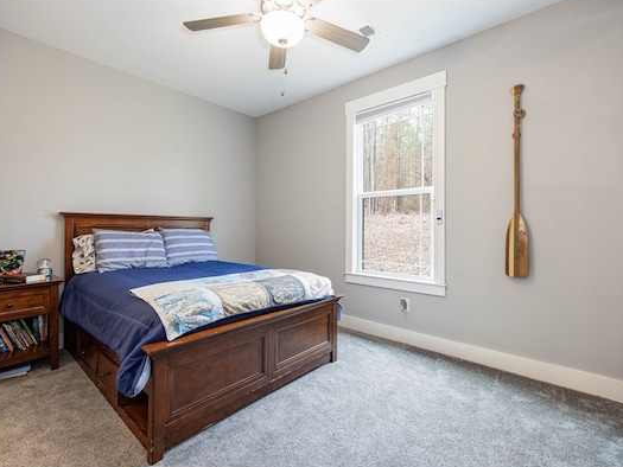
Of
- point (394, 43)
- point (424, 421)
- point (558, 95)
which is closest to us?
point (424, 421)

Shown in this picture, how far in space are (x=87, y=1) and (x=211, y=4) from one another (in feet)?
2.89

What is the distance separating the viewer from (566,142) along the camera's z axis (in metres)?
2.15

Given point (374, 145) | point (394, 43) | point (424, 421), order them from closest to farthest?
point (424, 421)
point (394, 43)
point (374, 145)

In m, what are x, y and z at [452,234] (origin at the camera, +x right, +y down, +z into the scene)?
(1.21, 0.00, 2.69)

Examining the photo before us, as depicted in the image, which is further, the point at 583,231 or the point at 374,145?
the point at 374,145

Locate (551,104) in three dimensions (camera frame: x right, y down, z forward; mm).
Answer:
(1698, -913, 2200)

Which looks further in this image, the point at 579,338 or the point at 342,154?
the point at 342,154

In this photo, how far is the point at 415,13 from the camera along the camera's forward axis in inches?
89.3

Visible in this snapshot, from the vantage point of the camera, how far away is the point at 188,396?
1.65m

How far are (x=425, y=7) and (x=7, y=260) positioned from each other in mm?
3654

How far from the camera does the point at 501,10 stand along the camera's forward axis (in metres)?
2.23

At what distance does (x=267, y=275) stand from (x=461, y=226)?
5.42 feet

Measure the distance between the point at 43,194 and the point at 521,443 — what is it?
387cm

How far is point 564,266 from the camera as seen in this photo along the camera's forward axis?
7.13 feet

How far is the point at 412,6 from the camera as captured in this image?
86.5 inches

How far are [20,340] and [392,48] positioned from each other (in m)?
3.85

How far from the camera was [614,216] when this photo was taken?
1999mm

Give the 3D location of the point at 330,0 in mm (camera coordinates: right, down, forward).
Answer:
(133, -1626, 2151)

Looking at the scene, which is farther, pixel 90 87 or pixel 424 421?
pixel 90 87

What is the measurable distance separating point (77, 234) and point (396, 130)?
10.5ft

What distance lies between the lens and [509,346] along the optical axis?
2410 mm

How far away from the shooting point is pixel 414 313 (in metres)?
2.92
